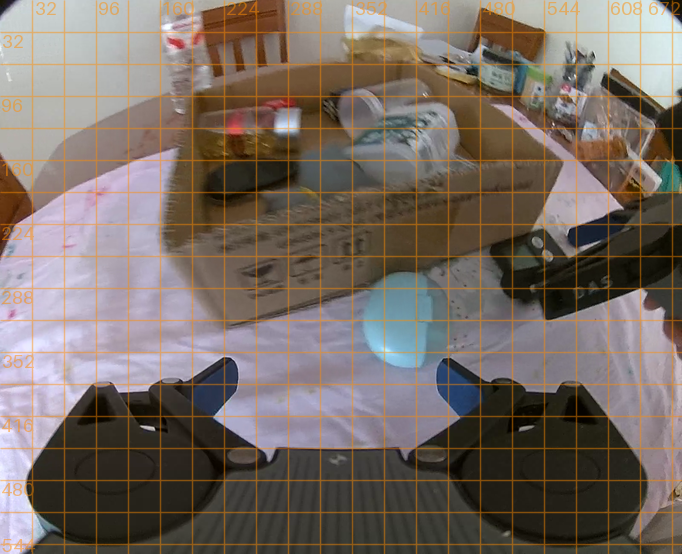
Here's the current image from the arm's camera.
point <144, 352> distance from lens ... 17 cm
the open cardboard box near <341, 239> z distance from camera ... 15 cm
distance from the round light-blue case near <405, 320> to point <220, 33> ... 117 cm
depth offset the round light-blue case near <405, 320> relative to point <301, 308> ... -3 cm
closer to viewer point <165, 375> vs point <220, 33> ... point <165, 375>
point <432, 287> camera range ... 18 cm
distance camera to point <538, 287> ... 14 cm
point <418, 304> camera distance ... 17 cm
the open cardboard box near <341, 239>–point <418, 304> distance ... 6 cm
